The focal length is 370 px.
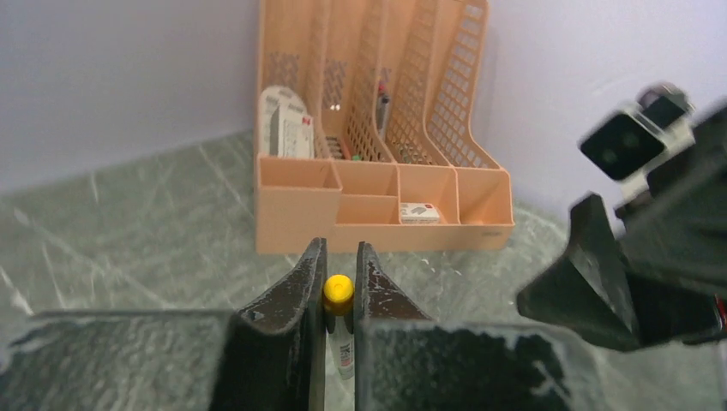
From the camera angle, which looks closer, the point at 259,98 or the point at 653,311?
the point at 653,311

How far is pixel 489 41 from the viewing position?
24.63 inches

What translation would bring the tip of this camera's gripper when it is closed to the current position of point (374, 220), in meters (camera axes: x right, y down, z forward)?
(0.020, -0.002, 0.296)

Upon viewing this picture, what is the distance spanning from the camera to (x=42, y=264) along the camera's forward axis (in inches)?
13.45

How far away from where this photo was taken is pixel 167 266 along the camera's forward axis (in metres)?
0.367

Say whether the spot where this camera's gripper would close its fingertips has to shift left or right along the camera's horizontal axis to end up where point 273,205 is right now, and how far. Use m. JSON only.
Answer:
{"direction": "left", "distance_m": 0.083}

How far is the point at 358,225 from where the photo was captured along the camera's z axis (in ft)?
1.366

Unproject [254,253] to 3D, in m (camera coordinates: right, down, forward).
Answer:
(-0.119, 0.050, 0.407)

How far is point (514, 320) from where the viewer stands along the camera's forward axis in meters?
0.398

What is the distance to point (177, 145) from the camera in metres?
0.563

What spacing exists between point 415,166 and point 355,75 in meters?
0.248

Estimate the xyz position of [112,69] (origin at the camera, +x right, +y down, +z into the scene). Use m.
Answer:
(-0.308, -0.170, 0.451)

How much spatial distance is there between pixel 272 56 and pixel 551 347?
62.1 centimetres

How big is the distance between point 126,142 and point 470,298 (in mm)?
495

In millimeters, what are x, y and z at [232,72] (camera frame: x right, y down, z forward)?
(-208, -217, 589)

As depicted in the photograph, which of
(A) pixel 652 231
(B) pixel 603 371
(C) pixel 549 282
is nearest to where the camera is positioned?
(A) pixel 652 231

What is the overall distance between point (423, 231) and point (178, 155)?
37.2 centimetres

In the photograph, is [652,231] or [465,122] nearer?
[652,231]

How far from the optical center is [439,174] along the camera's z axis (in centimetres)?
47.1

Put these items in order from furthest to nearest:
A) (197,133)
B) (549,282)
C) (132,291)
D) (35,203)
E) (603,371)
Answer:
(197,133) → (35,203) → (603,371) → (132,291) → (549,282)

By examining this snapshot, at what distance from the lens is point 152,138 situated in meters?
0.534

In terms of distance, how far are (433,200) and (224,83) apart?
14.92 inches

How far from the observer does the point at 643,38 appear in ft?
1.658

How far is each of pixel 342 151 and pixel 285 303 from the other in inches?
22.19

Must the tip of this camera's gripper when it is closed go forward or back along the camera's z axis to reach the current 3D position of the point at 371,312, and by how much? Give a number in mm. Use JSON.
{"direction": "back", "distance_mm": 70}

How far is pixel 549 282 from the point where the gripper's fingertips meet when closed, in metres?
0.113
